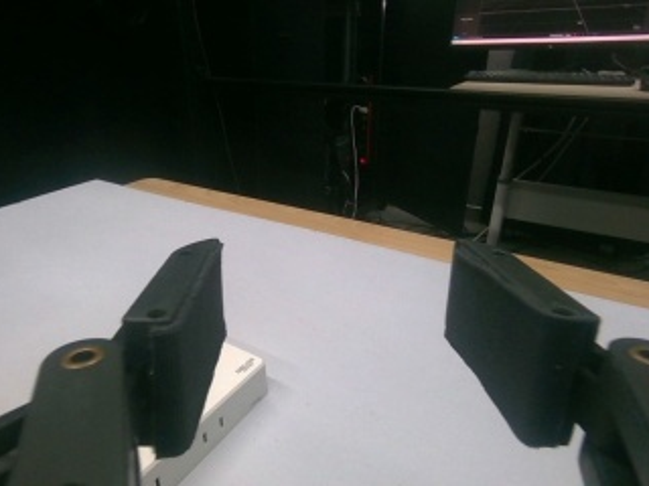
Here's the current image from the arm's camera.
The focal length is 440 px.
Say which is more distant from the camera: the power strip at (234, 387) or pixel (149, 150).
pixel (149, 150)
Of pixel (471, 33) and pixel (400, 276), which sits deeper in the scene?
pixel (471, 33)
